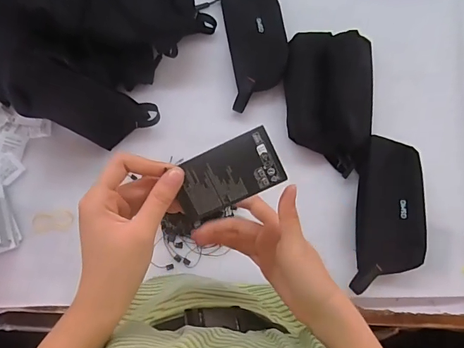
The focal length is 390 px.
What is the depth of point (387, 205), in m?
0.54
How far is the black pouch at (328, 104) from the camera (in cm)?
59.2
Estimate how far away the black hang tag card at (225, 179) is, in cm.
32.0
